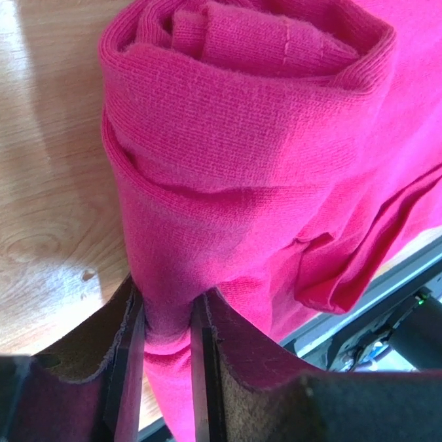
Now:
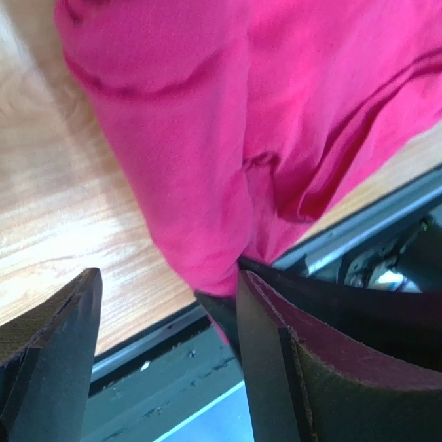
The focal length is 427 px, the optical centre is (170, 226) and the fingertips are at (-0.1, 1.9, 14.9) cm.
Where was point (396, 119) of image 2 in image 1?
[427, 211]
